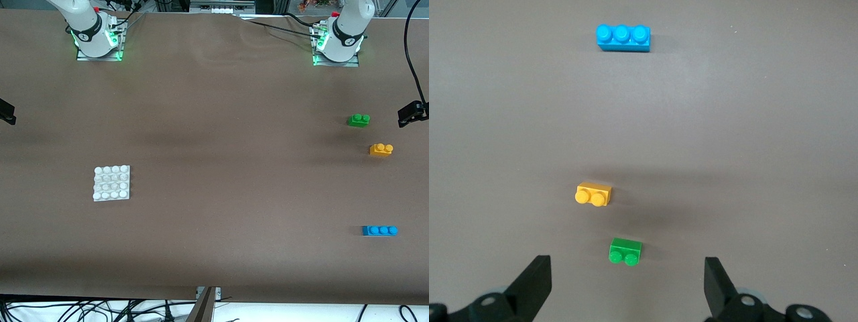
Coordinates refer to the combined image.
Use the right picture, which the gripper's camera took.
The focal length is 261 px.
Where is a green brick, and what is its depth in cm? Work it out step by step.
Pixel: (624, 251)
Endpoints: (609, 249), (640, 254)
Size in pixels = √((640 − 609)² + (254 − 249)²) = 31 px
Real size ≈ 6.4 cm
Depth = focal length × real size ÷ size in pixels = 261 × 6.4 ÷ 31 = 53.9 cm
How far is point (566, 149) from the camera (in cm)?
53.8
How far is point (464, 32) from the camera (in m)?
0.506
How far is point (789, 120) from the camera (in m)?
0.507
